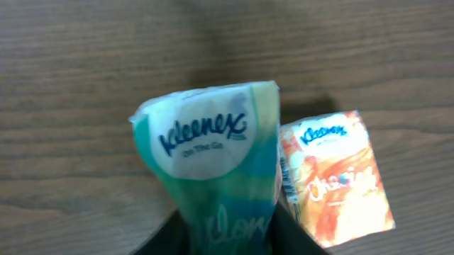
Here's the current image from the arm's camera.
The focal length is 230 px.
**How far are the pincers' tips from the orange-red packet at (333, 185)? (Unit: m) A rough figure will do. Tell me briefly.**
The gap from the gripper tips to the orange-red packet at (333, 185) is around 0.07 meters.

